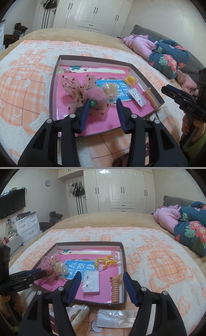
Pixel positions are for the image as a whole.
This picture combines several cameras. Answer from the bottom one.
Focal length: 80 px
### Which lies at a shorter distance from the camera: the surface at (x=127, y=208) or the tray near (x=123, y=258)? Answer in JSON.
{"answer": "tray near (x=123, y=258)"}

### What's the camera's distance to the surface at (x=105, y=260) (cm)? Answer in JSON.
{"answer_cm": 24.6}

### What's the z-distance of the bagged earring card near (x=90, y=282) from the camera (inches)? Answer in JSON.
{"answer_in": 7.4}

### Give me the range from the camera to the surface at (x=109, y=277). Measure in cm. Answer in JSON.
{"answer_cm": 21.2}

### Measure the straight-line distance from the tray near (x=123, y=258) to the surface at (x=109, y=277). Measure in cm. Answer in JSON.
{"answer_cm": 6.7}

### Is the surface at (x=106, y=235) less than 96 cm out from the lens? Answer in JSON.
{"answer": true}

